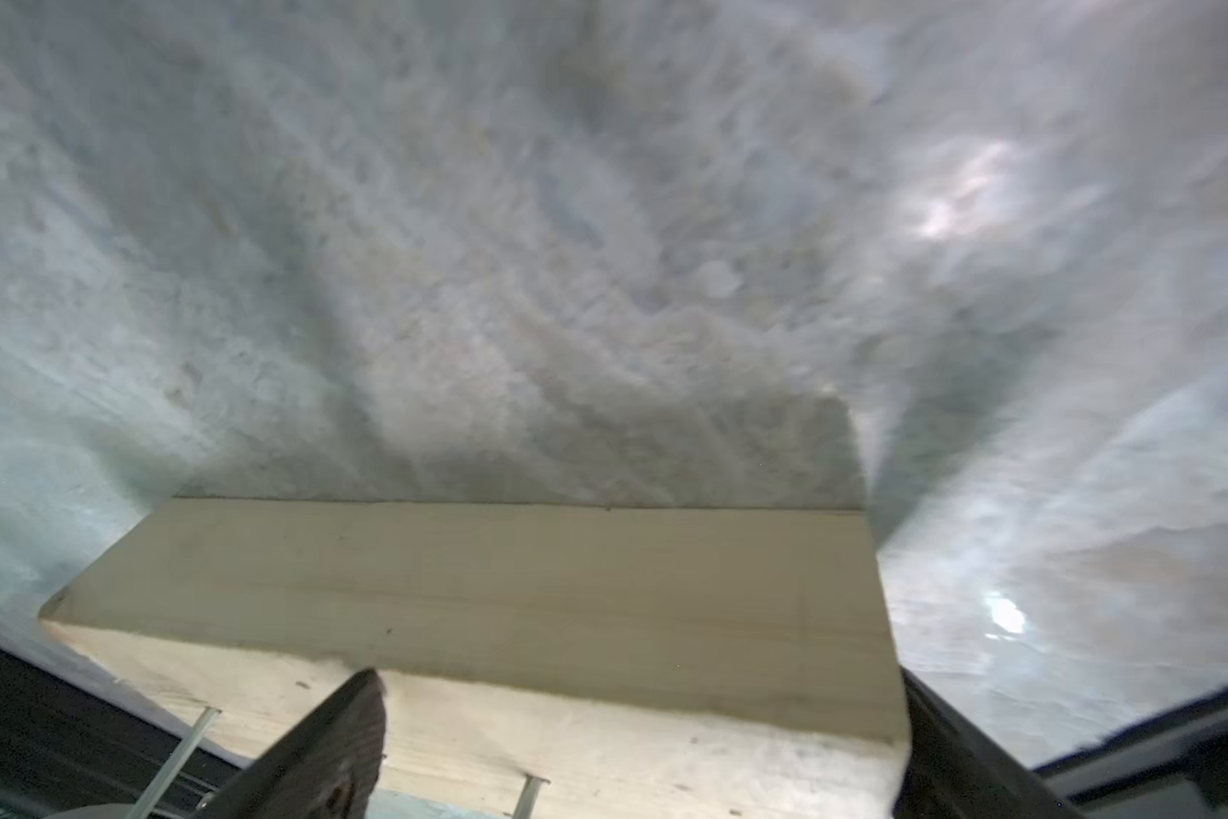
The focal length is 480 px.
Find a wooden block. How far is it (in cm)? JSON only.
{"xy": [657, 658], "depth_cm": 8.4}
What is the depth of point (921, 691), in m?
0.087
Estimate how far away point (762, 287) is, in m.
0.076
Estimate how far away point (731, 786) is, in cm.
8.7
